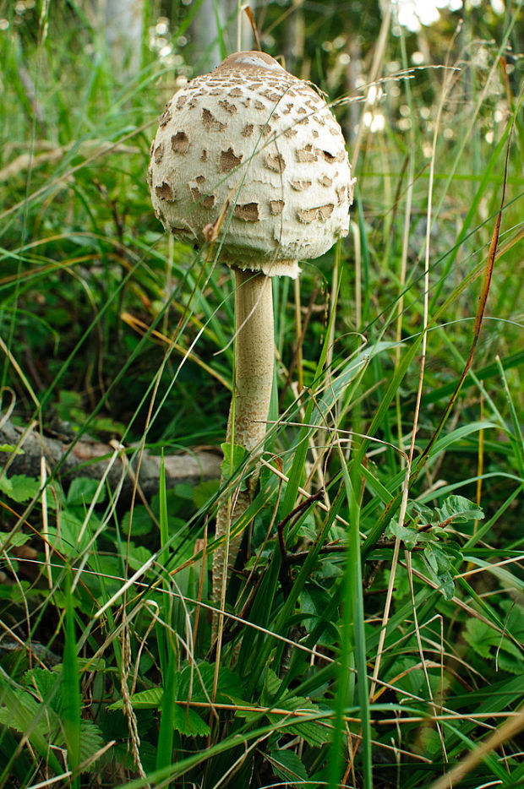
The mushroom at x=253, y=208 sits 23.0 cm from the camera.
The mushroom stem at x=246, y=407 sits 28.5 cm from the camera.
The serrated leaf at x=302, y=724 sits 20.9 cm from the camera.
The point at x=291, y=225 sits 23.6 cm from the camera.
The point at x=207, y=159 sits 22.8 cm from the camera.
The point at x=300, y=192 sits 23.4 cm from the camera.
